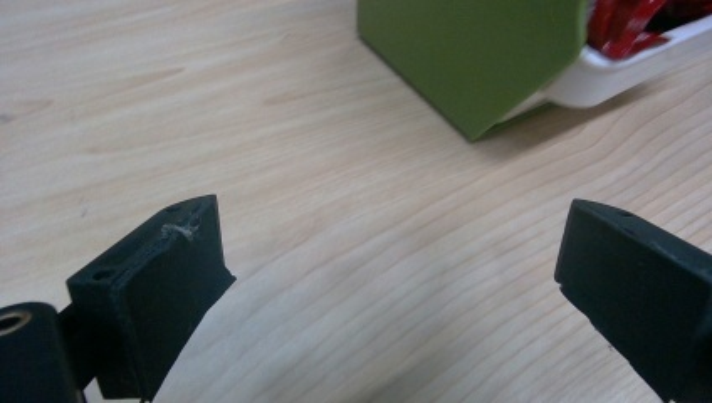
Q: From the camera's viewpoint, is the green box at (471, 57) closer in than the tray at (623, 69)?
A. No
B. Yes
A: A. No
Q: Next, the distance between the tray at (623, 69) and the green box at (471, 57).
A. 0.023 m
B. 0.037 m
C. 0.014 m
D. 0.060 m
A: D. 0.060 m
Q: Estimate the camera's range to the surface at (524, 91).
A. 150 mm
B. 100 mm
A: A. 150 mm
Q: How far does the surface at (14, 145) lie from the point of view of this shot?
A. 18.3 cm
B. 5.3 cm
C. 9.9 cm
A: A. 18.3 cm
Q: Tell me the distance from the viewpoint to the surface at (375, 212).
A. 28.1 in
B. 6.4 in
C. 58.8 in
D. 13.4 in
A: B. 6.4 in
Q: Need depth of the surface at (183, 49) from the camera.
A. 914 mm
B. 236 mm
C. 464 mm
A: B. 236 mm
